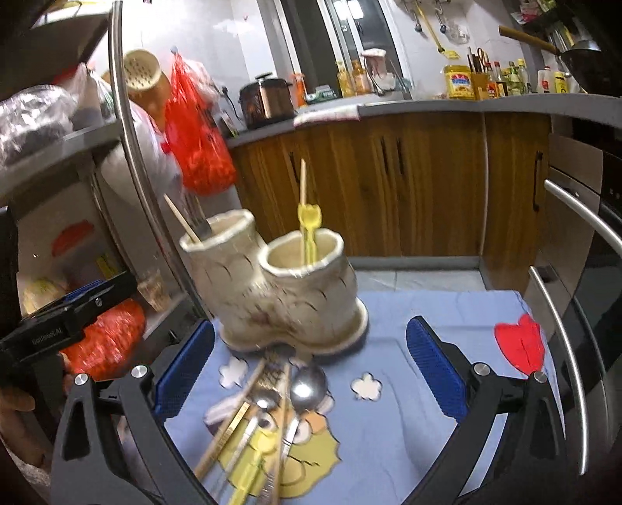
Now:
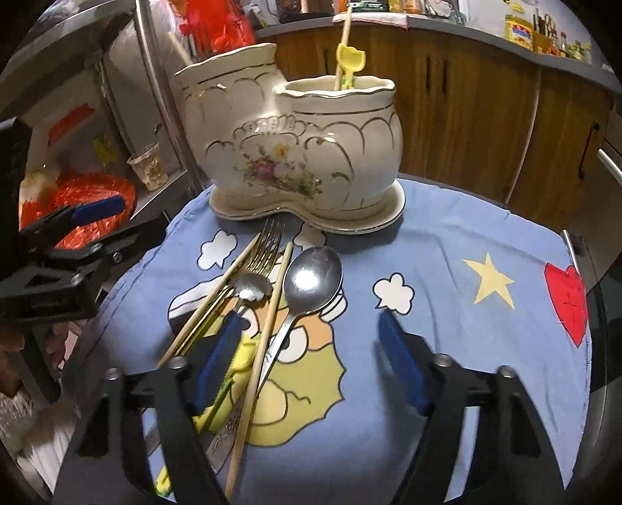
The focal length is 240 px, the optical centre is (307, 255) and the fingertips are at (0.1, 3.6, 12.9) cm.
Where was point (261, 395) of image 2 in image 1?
[285, 466]
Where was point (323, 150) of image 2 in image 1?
[300, 308]
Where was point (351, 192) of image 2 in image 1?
[324, 329]
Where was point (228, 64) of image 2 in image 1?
[224, 247]
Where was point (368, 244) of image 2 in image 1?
[343, 355]
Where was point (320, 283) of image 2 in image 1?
[313, 391]
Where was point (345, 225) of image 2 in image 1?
[324, 347]
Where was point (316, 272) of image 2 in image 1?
[309, 385]
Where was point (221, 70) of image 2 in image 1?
[221, 252]
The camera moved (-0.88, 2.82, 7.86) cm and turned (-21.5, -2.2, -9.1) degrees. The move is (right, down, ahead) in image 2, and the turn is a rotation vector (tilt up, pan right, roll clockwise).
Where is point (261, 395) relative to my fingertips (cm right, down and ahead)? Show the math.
Same point in image 1: (285, 466)
Lens distortion: too large to triangulate
Estimated depth ≈ 12.2 cm
Right of the camera ≈ -2.8 cm
Down from the camera ≈ 8.3 cm
From the fingertips = (right, down, depth) − fingertips = (-2.8, 8.3, 12.2) − (0.1, 3.6, 12.9) = (-2.9, 4.7, -0.7) cm
Between the fingers? no
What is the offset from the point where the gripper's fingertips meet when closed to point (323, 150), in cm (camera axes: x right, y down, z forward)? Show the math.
Same point in image 1: (300, 308)
Lens distortion: too large to triangulate
Estimated depth ≈ 12.9 cm
Right of the camera ≈ 0.9 cm
Down from the camera ≈ -6.1 cm
From the fingertips = (right, down, depth) − fingertips = (0.9, -6.1, 12.9) − (0.1, 3.6, 12.9) = (0.8, -9.7, 0.0) cm
Between the fingers? no
